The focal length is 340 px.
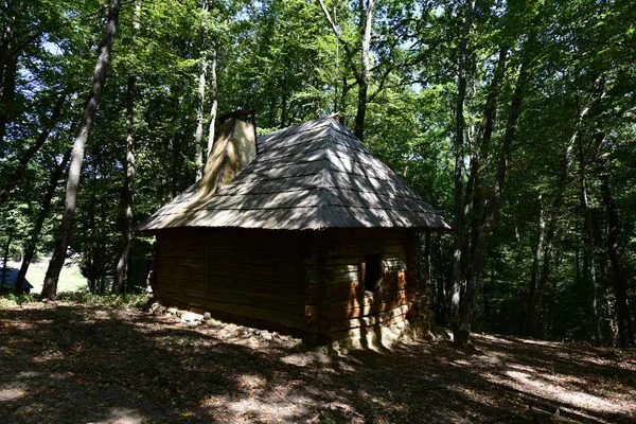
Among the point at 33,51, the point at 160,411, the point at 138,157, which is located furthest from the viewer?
the point at 138,157

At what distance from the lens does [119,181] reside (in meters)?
18.7

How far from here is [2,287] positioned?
69.1ft

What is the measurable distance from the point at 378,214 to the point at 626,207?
46.4 feet

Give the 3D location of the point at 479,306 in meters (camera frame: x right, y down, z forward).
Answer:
(13.95, 8.19, 29.20)

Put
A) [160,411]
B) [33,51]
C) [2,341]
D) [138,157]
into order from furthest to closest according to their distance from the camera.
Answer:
[138,157]
[33,51]
[2,341]
[160,411]

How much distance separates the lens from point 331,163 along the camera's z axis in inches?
336

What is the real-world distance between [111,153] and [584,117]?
2452 centimetres

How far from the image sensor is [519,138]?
41.6 ft

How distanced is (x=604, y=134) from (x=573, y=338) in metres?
16.1

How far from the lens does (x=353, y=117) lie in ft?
67.4

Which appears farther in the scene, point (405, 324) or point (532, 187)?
point (532, 187)

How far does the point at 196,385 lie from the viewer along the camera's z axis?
5199 millimetres

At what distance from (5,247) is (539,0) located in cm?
3074

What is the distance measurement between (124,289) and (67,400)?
14511mm

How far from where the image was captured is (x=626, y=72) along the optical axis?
9.70 metres

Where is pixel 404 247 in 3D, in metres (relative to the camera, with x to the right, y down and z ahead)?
(2.71, 1.11, 10.62)

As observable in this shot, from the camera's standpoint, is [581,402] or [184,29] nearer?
[581,402]

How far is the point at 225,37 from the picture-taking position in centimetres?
1622

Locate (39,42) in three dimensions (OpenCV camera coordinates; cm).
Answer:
(-1188, -722, 1445)

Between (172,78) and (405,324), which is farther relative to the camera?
(172,78)

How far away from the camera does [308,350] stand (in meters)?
7.50

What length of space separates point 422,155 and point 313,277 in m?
15.6
